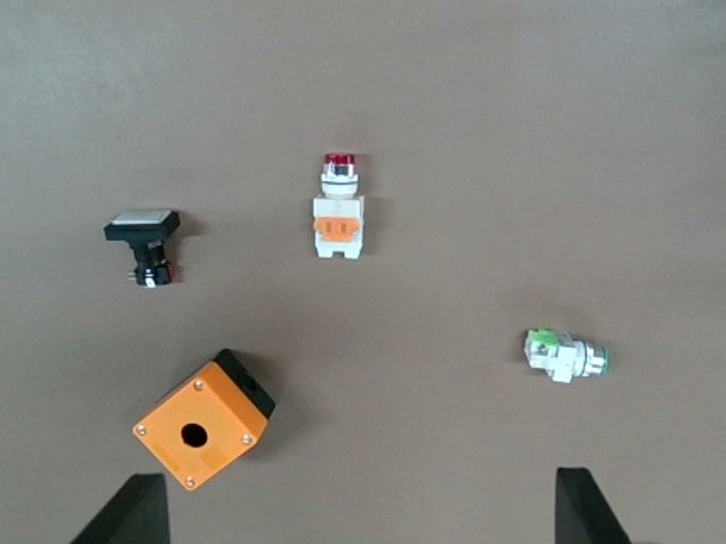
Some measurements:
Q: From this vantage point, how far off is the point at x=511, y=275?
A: Close to 21 inches.
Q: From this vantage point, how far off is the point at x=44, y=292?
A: Close to 23 inches.
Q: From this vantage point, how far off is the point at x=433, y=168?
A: Close to 21 inches.
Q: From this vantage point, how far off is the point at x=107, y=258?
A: Close to 23 inches.
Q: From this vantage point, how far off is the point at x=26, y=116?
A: Close to 22 inches.
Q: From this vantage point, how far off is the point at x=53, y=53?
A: Close to 21 inches.
